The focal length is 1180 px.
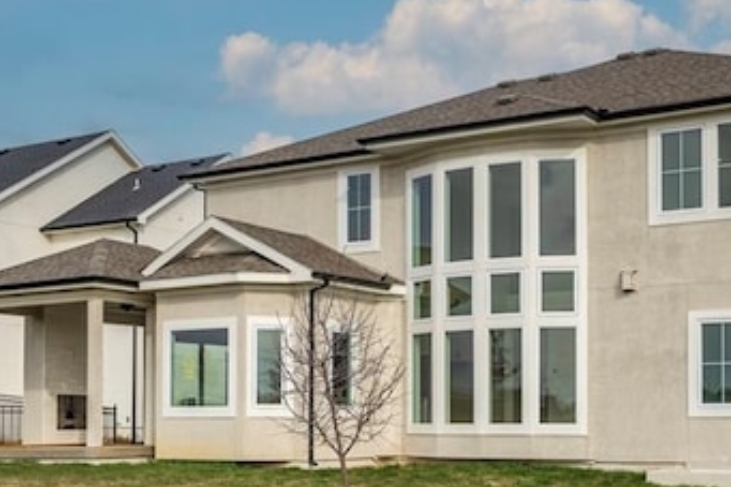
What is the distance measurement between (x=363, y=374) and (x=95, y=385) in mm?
7201

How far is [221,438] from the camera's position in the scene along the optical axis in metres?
20.2

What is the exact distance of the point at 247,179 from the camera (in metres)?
24.7

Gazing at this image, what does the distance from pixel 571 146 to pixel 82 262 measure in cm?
935

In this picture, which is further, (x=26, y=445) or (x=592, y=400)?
(x=26, y=445)

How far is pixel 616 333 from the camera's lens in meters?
19.1

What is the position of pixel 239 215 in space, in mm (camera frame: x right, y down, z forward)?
(-2613, -566, 24813)

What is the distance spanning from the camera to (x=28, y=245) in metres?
34.2

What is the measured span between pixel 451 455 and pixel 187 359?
495 cm

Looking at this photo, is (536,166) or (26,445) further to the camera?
(26,445)

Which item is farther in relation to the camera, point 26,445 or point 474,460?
point 26,445

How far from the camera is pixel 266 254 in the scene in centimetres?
2054

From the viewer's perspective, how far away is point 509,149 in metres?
20.0

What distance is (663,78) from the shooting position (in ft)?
68.6

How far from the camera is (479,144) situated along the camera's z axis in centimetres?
2022

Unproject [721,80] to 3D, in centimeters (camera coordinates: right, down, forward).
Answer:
(588, -270, 1932)

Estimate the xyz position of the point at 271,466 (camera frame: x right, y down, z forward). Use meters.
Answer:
(-1.56, 3.70, 19.48)

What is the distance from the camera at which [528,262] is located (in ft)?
64.1

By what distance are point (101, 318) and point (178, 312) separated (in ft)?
5.33

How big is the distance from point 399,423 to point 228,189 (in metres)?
6.87

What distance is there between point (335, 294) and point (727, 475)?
7.20 metres
